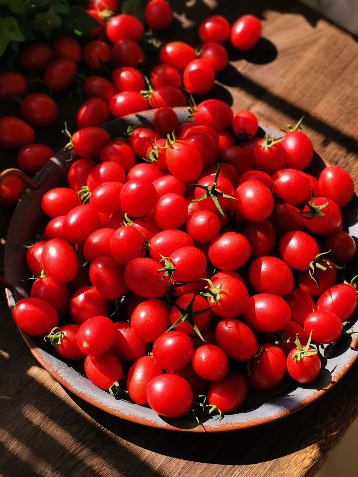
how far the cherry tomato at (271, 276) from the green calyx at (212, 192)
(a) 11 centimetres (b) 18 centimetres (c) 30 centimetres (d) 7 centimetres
(d)
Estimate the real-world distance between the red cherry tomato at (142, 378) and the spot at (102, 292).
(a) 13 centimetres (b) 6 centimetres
(b)
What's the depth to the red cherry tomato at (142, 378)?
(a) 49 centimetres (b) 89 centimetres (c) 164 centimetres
(a)
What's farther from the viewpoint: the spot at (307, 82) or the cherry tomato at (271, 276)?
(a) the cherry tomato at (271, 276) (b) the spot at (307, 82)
(b)
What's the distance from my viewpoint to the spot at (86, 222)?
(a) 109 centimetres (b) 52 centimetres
(b)
